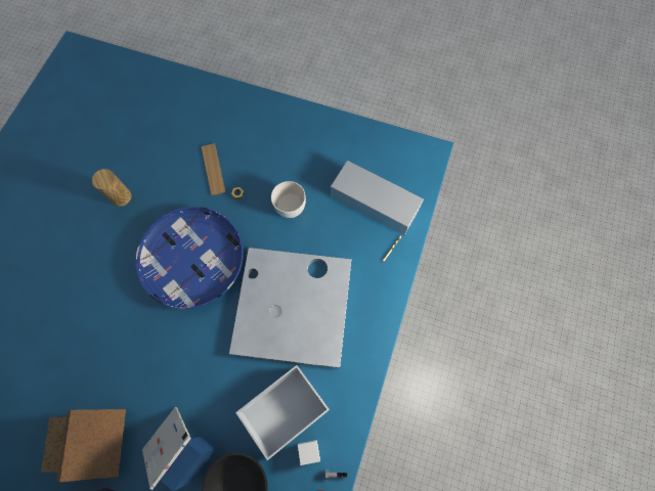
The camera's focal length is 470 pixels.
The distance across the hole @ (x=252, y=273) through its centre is 0.018 metres.
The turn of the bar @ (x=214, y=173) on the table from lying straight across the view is 75 deg.
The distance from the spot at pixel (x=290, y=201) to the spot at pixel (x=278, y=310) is 0.199 metres.
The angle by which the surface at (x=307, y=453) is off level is 0 deg.
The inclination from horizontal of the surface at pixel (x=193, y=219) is 21 deg.
